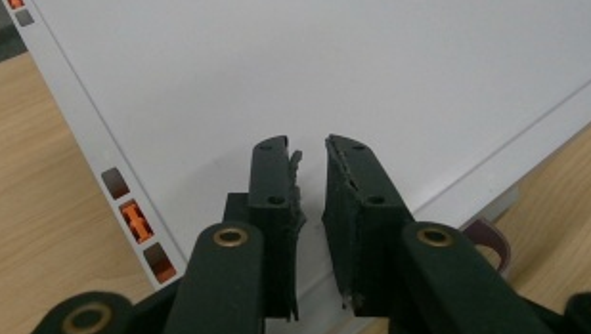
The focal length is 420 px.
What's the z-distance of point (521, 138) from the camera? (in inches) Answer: Estimated at 4.5 inches.
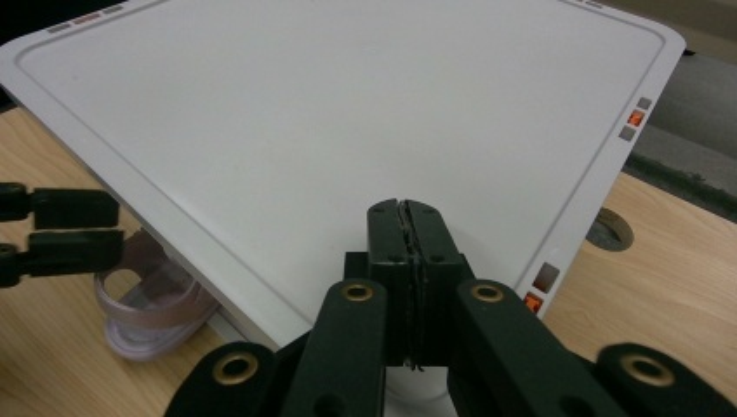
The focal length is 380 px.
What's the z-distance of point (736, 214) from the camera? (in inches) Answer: Estimated at 45.5 inches.
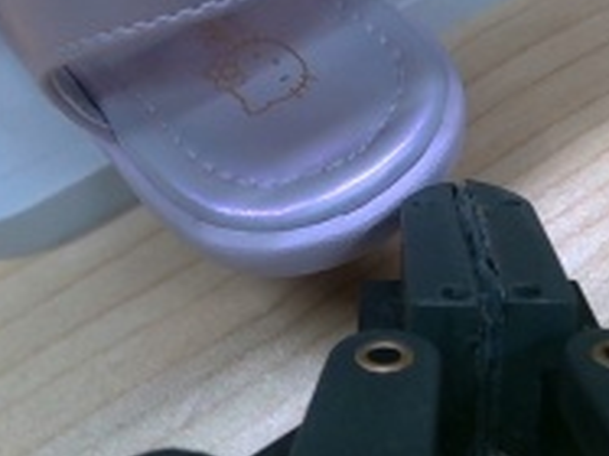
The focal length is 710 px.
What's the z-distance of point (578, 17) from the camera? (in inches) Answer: Estimated at 5.7 inches.
